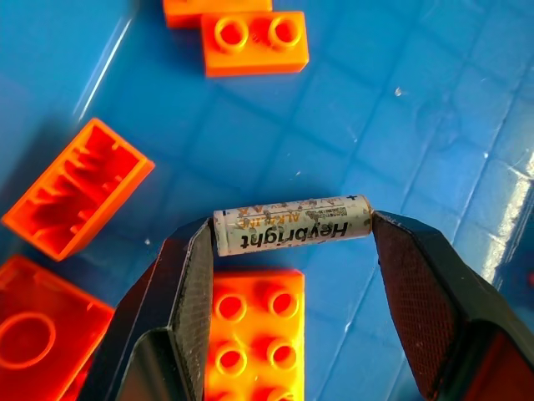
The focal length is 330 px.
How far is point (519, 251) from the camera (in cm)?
13.3
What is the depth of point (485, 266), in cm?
13.0
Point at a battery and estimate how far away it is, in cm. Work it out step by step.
Pixel: (290, 223)
Endpoints: (216, 234), (370, 215)
Size in the image = √((370 - 216)² + (234 - 215)²) = 155 px
Physical size ≈ 5.0 cm
Depth = focal length · physical size / size in the image = 330 · 5.0 / 155 = 10.6 cm
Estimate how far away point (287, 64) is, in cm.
10.2
